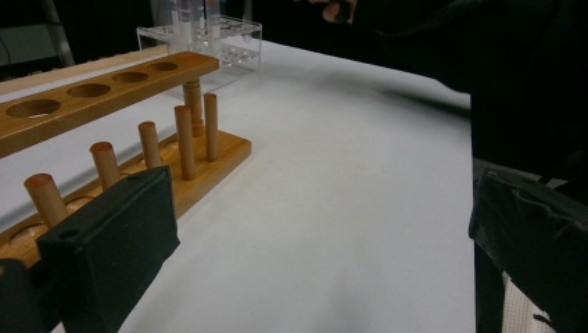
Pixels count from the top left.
- So is the wooden rack at pixel (126, 77) further from the camera than 340 mm, would you say?
[A] Yes
[B] No
- [B] No
- what is distance of pixel (161, 157) to the camera
[A] 29 mm
[B] 250 mm
[C] 60 mm
[D] 122 mm
- [B] 250 mm
- Which one's further back, pixel (411, 115) or pixel (180, 250)?
[A] pixel (411, 115)
[B] pixel (180, 250)
- [A] pixel (411, 115)
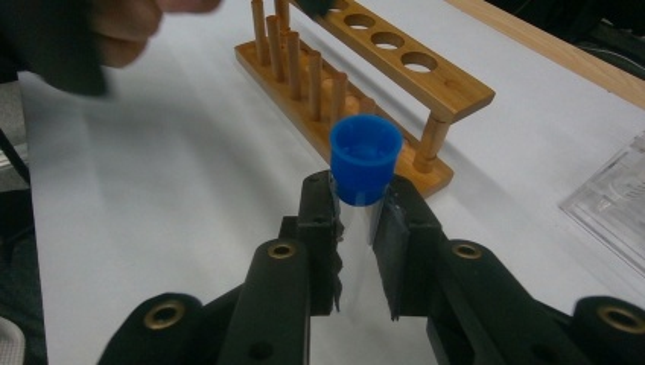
- So is the blue cap at pixel (365, 158) further from the camera than 30 mm, would you say?
[A] Yes
[B] No
- [A] Yes
- what is distance of pixel (581, 73) to the camera
[A] 787 mm
[B] 390 mm
- [B] 390 mm
- Which one's further back, pixel (180, 271) or pixel (504, 117)?
[A] pixel (504, 117)
[B] pixel (180, 271)
- [A] pixel (504, 117)
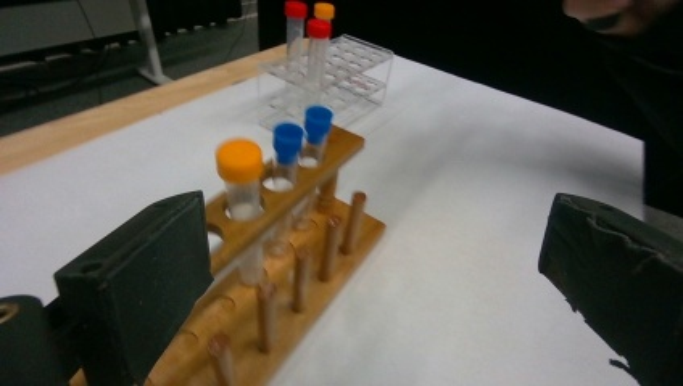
- So is pixel (397, 365) further from the camera than 500 mm, would you say?
[A] No
[B] Yes
- [A] No
- what is distance of the rack at pixel (308, 234) to the camera
[A] 535 mm
[B] 73 mm
[C] 275 mm
[D] 141 mm
- [C] 275 mm
- Which one's further back, the orange-capped tube at pixel (240, 161) or pixel (633, 187)?
[A] pixel (633, 187)
[B] the orange-capped tube at pixel (240, 161)
- [A] pixel (633, 187)
